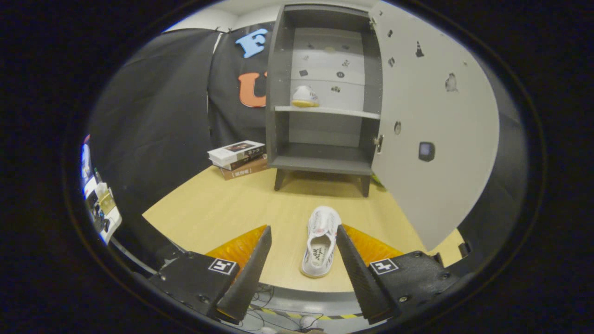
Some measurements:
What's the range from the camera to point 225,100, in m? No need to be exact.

It's about 0.85 metres away.

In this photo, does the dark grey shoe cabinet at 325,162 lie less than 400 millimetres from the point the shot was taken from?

no

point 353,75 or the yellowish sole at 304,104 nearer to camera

The yellowish sole at 304,104, it seems.

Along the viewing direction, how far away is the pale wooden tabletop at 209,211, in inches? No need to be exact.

Maybe 16 inches.

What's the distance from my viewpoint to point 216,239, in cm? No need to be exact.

30 centimetres, roughly.

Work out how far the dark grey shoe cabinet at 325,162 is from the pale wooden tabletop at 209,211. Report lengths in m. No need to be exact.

Estimated: 0.45 metres.

